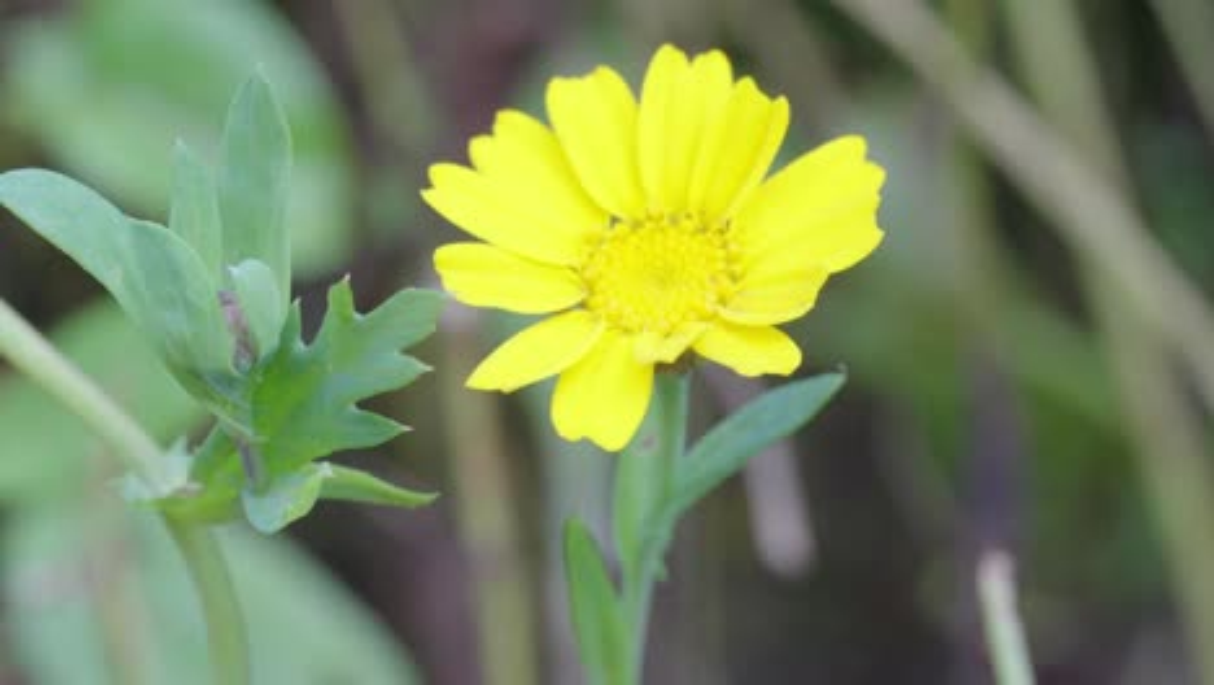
- What distance is the yellow petal at 678,120 from the camera at? Roughly is fine.
- Approximately 11 in.
- What's the z-distance of the yellow flower at 647,234 from the camera? Roughly is fine.
- Approximately 12 in.
- Let me know the depth of the green leaf at 255,182. Roughly is fine.
- Approximately 11 in.
